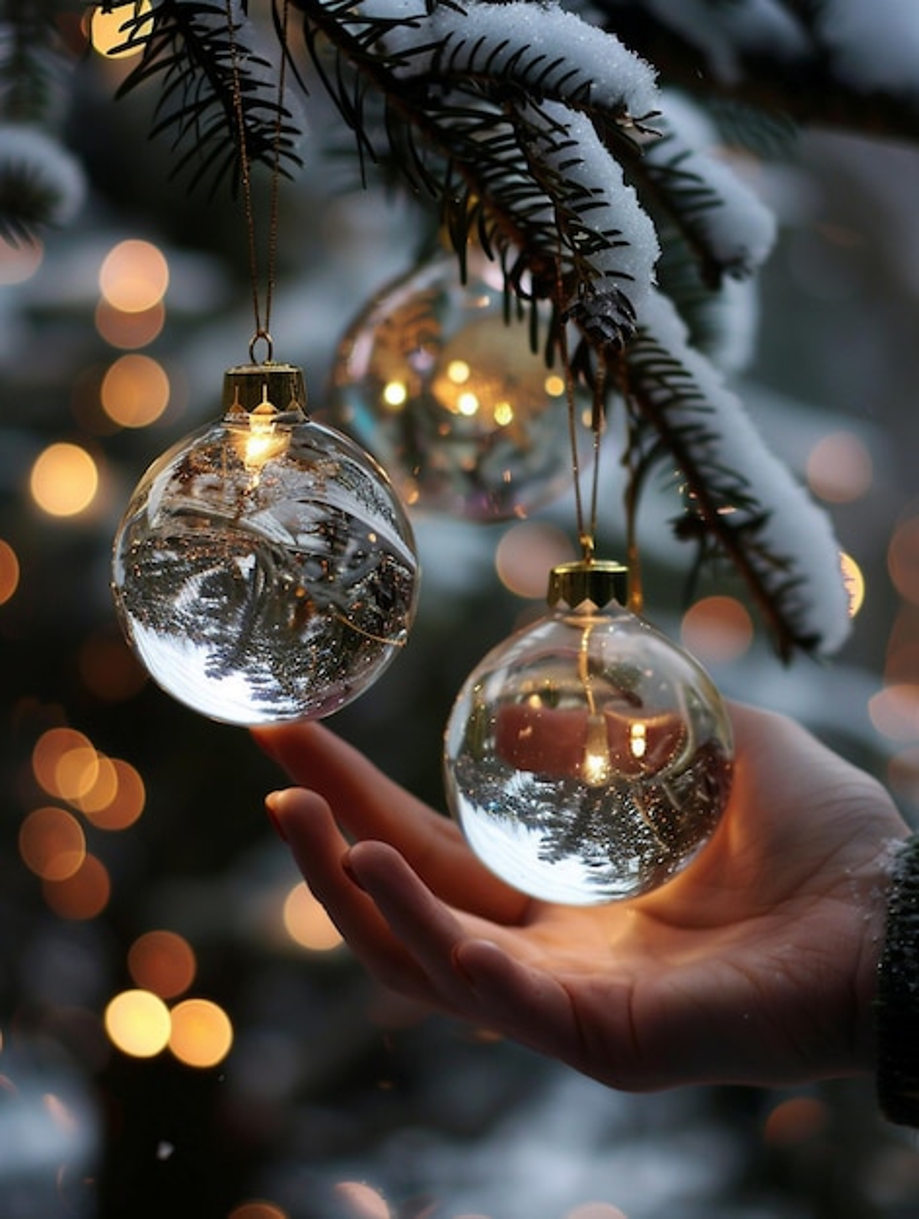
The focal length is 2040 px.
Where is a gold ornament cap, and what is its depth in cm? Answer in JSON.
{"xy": [263, 388], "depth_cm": 53.7}
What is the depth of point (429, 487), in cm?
71.1
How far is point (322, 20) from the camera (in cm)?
49.9
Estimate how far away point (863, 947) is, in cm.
64.4
